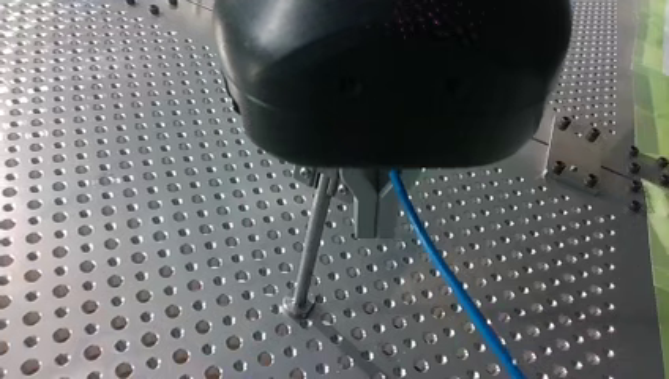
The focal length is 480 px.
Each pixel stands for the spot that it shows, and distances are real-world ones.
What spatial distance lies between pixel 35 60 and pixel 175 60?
0.114m

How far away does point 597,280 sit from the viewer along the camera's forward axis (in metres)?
0.352

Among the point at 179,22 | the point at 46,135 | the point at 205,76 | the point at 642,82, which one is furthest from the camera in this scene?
the point at 642,82

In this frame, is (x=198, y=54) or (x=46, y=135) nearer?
(x=46, y=135)

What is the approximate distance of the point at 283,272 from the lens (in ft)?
1.008

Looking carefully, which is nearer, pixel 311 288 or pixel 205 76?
pixel 311 288

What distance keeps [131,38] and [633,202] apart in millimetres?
482

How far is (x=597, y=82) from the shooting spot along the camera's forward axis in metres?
0.570

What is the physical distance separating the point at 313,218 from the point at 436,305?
0.123 metres

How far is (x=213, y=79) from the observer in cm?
43.6

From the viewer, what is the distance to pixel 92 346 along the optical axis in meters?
0.255

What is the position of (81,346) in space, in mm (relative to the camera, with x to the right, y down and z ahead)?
(-136, 75, 253)

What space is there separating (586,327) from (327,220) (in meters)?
0.188

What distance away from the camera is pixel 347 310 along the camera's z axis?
29.8 cm

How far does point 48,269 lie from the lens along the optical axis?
0.917 ft

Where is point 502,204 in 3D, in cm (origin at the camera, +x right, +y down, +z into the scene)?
(13.2, 0.0, 39.1)

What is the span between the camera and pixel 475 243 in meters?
0.355

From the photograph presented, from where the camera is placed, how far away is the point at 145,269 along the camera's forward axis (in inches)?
11.46

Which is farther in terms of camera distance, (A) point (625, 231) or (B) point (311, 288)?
(A) point (625, 231)

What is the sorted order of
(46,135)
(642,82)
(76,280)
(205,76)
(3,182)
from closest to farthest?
(76,280)
(3,182)
(46,135)
(205,76)
(642,82)

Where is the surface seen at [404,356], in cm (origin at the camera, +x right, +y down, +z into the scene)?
(3.8, 8.9, 28.2)

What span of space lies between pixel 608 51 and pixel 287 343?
60.2 cm
